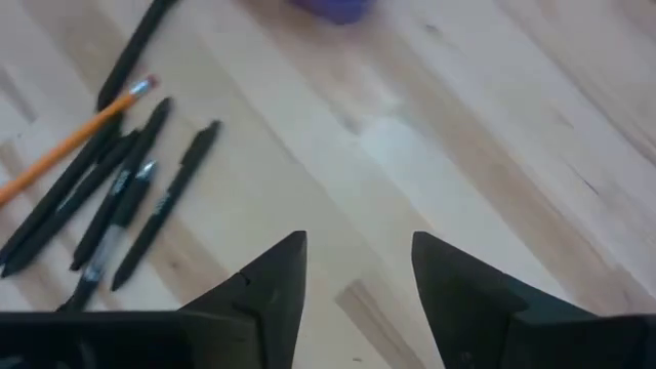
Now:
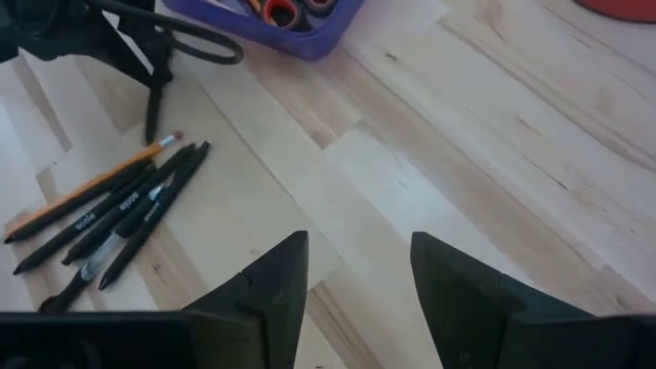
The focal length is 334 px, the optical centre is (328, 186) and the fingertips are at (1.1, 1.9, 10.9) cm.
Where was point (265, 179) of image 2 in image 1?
[288, 165]
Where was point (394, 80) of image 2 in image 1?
[431, 56]
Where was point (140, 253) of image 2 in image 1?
[152, 250]
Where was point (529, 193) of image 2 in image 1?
[559, 192]
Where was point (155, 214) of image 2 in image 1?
[165, 206]
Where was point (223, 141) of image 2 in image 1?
[236, 118]
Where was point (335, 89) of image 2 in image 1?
[367, 63]
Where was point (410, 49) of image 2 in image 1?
[454, 22]
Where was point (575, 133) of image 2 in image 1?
[611, 135]
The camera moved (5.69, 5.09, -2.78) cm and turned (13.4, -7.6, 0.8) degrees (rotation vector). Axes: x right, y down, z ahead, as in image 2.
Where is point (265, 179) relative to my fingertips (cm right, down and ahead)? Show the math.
Same point in image 1: (288, 165)
Lens distortion: small
Corrected for the turn = (288, 165) rotated by (-13.4, 7.6, -0.8) degrees = (333, 244)
Disparity in x = 333 - 265 = 68 px
Pixels from centre = 333 - 328 = 5 px
Depth = (focal length * move right - pixels from centre * move ahead) / disparity = (334 * 5.69 - 5 * (-2.78)) / 68 = (1900.46 - (-13.9)) / 68 = 1914.36 / 68 = 28.2 cm
Right of the camera = (x - centre x) * depth / focal length = (265 - 328) * 28.2 / 334 = -5.3 cm
Down from the camera = (y - centre y) * depth / focal length = (179 - 186) * 28.2 / 334 = -0.6 cm
Offset = (right, down, depth) - fingertips = (-5.3, -0.6, 28.2) - (1.1, 1.9, 10.9) = (-6.4, -2.5, 17.3) cm
Between the fingers? no
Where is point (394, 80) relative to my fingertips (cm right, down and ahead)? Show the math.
Same point in image 1: (431, 56)
Lens distortion: small
Corrected for the turn = (431, 56) rotated by (-13.4, 7.6, -0.8) degrees = (473, 134)
Disparity in x = 473 - 394 = 79 px
Pixels from centre = 473 - 328 = 145 px
Depth = (focal length * move right - pixels from centre * move ahead) / disparity = (334 * 5.69 - 145 * (-2.78)) / 79 = (1900.46 - (-403.1)) / 79 = 2303.56 / 79 = 29.2 cm
Right of the camera = (x - centre x) * depth / focal length = (394 - 328) * 29.2 / 334 = 5.8 cm
Down from the camera = (y - centre y) * depth / focal length = (80 - 186) * 29.2 / 334 = -9.3 cm
Offset = (right, down, depth) - fingertips = (5.8, -9.3, 29.2) - (1.1, 1.9, 10.9) = (4.7, -11.2, 18.3) cm
Between the fingers? no
